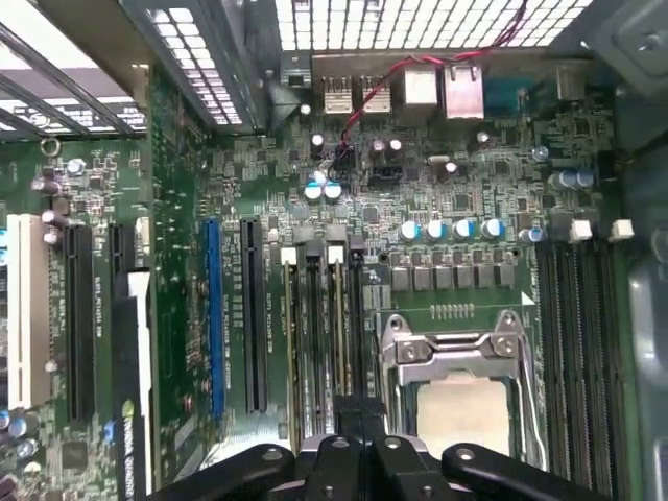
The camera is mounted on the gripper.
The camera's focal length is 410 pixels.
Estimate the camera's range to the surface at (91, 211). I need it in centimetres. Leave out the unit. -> 19.8
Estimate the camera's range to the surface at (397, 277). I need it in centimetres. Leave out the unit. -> 20.0
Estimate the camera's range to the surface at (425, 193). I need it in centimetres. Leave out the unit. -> 20.5
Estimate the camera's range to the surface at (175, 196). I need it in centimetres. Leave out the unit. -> 14.8
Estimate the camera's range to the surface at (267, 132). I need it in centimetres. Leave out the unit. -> 20.4
